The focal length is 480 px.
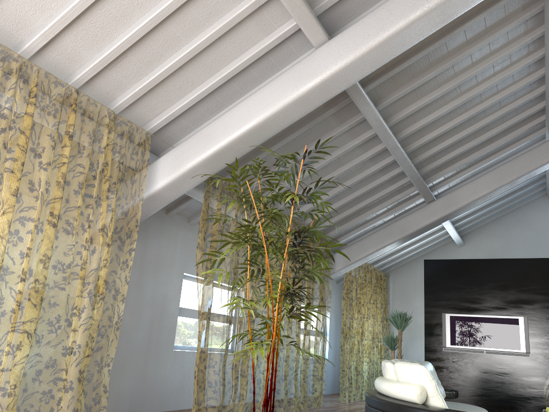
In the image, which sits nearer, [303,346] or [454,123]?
[454,123]

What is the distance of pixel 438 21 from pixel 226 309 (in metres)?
5.82

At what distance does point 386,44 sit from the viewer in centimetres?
368

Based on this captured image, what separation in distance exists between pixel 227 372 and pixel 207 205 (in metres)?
5.74

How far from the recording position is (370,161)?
20.8 feet

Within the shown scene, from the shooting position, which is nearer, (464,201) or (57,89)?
(464,201)

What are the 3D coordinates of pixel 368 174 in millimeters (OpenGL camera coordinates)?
(1288, 429, -6508)

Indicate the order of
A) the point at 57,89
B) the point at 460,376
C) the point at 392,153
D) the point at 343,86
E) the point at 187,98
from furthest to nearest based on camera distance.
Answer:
the point at 57,89
the point at 460,376
the point at 392,153
the point at 187,98
the point at 343,86

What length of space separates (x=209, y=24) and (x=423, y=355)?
8.55 meters

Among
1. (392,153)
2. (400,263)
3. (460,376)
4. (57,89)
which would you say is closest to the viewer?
(392,153)

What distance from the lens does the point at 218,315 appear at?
8.77 meters

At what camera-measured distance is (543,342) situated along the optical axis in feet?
24.9

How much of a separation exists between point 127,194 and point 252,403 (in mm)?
4333

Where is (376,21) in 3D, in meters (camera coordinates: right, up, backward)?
(0.79, 1.43, -3.69)

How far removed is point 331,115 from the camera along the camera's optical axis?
5210 mm

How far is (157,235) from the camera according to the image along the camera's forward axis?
5578mm

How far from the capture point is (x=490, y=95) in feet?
19.4

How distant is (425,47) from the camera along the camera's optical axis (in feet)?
15.4

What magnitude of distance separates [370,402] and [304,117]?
287 cm

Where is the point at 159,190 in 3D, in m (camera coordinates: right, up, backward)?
(-1.05, 0.14, -4.35)

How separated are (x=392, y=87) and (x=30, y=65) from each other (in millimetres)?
7160

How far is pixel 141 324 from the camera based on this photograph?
5258 mm

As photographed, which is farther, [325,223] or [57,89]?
[57,89]
